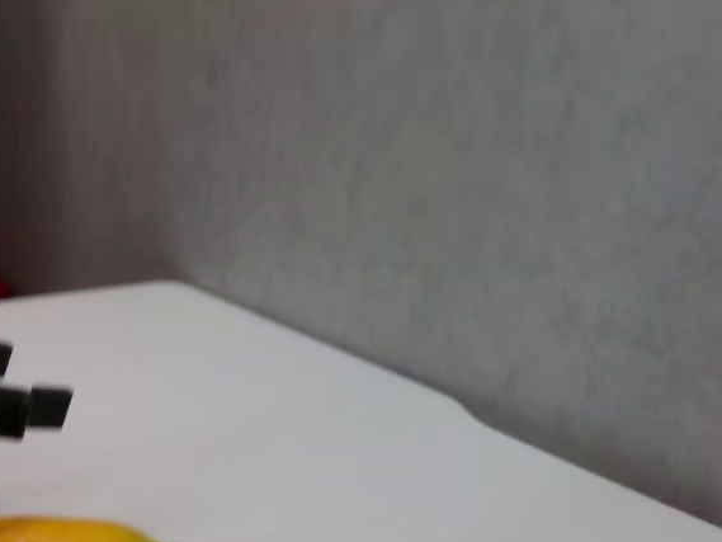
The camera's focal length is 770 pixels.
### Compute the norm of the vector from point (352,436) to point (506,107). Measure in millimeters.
About 295mm, straight-line.

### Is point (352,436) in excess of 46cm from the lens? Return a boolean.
true

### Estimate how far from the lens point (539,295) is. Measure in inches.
24.9in.

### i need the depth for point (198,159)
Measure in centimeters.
I'd estimate 91.1cm.

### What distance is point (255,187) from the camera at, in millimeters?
Point (255,187) sits about 850mm away.

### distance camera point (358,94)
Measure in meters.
Around 0.738m.

